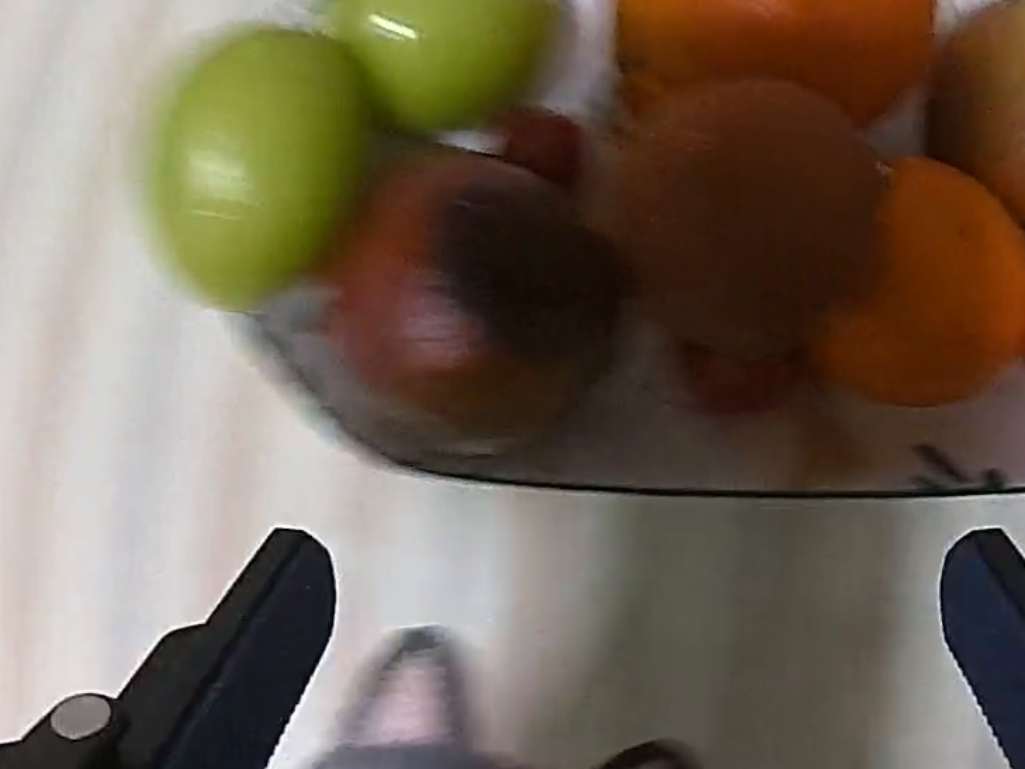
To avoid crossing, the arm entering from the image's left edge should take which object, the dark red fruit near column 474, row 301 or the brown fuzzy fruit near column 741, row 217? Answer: the dark red fruit
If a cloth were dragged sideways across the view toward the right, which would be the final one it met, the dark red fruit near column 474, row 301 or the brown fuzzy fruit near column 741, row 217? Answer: the brown fuzzy fruit
